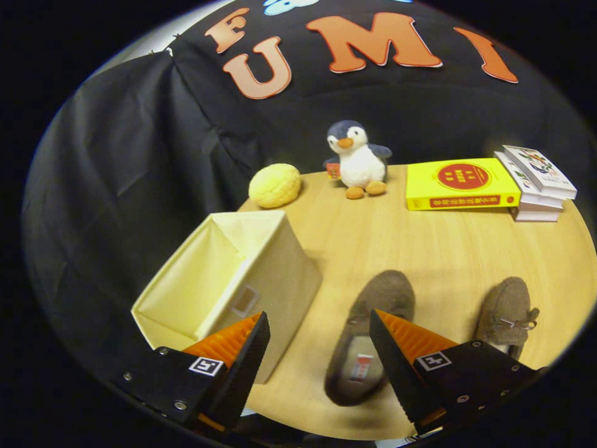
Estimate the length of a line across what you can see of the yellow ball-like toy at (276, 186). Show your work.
Real size ~ 15.6 cm
Opposite edges: (249, 186), (301, 186)
Size in the image = 301 - 249 = 52 px
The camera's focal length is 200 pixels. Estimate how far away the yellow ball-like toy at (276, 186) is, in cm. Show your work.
Distance = focal length * real size / size in the image = 200 * 15.6 / 52 = 60.0 cm
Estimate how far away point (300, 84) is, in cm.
55.7
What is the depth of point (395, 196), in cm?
48.7
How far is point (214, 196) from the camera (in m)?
0.94
